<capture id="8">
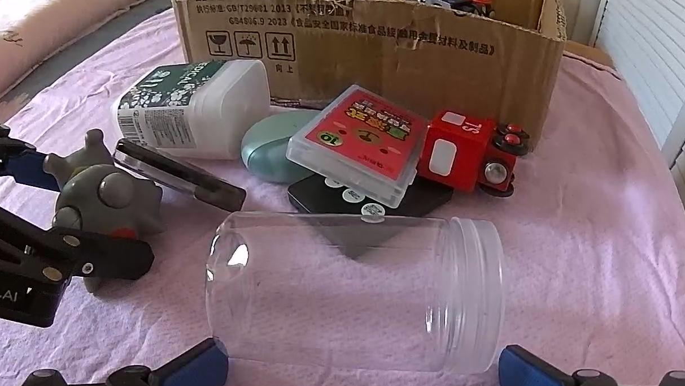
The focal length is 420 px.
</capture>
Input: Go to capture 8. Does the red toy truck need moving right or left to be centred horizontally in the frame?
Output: Left
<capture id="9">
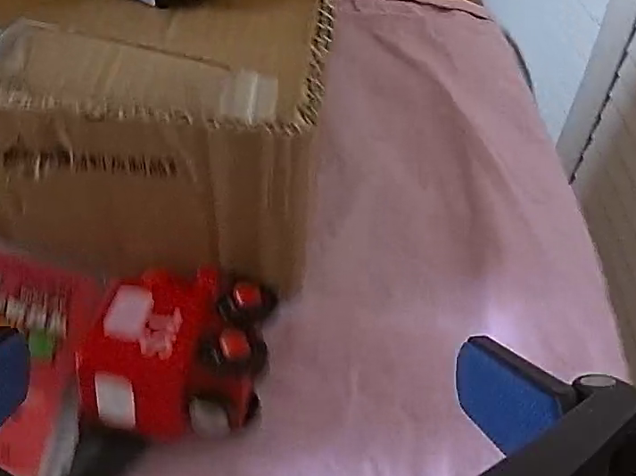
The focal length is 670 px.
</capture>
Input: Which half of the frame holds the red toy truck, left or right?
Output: Left
